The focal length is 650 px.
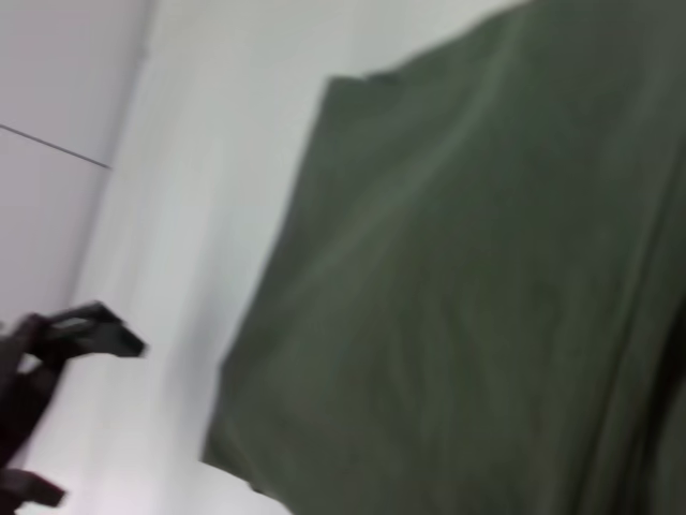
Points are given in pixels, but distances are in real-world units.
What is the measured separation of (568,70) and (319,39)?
252 mm

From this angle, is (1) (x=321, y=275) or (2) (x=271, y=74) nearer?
(1) (x=321, y=275)

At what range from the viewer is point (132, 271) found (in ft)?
2.271

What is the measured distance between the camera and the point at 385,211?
0.337m

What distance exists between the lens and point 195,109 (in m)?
0.671

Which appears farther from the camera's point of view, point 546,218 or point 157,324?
point 157,324

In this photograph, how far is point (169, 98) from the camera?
758mm

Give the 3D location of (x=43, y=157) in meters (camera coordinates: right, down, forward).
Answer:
(-0.396, -0.135, 0.850)

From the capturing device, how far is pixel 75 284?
87.0cm

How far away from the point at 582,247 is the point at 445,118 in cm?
12.0

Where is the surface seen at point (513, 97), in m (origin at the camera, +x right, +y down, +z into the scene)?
(0.072, -0.072, 0.287)

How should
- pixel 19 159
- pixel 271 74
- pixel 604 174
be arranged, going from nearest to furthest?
pixel 604 174 → pixel 271 74 → pixel 19 159

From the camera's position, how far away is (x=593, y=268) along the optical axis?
225 millimetres

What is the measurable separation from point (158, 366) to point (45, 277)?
38.2 centimetres

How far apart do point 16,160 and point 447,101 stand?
69.0 cm

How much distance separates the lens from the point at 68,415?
0.725 metres

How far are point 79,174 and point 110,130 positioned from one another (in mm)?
76

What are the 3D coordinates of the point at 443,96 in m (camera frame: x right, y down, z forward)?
(0.048, -0.085, 0.333)

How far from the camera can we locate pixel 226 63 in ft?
2.069

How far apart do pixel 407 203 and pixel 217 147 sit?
0.318 metres

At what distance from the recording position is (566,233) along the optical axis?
9.46 inches

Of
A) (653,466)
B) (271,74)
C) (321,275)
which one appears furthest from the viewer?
(271,74)

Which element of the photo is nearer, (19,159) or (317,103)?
(317,103)
